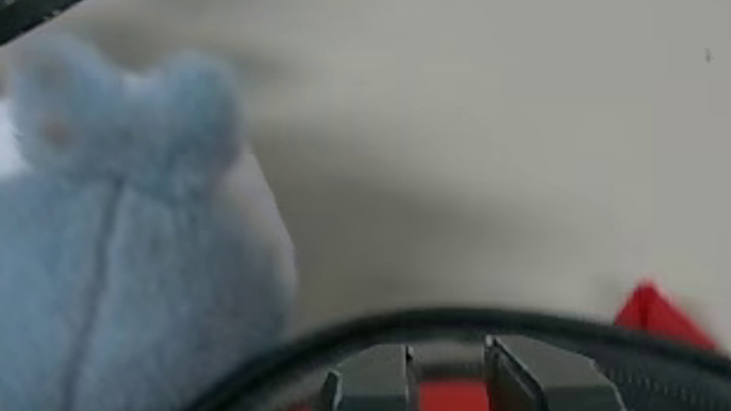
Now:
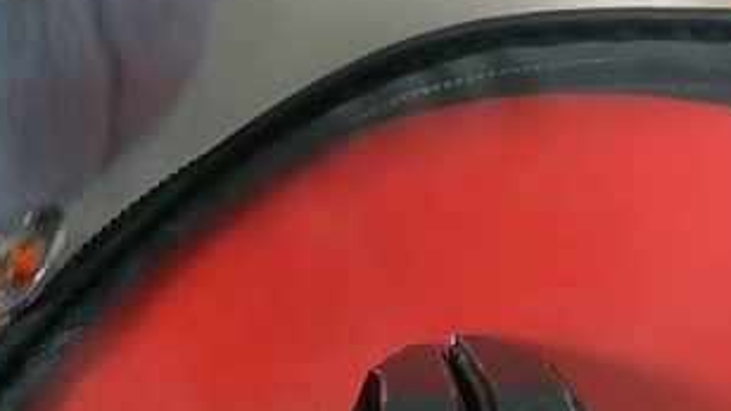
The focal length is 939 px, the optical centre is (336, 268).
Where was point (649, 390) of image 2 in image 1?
out of view
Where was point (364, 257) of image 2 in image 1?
out of view
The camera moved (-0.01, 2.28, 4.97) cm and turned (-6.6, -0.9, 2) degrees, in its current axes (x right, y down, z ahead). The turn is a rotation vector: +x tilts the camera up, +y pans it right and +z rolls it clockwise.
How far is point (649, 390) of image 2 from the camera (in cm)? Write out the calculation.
Same point in image 1: out of view, so can't triangulate
Depth by eye ≈ 10.2 cm
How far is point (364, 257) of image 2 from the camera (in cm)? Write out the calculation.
Same point in image 1: out of view, so can't triangulate
Depth by eye ≈ 11.6 cm
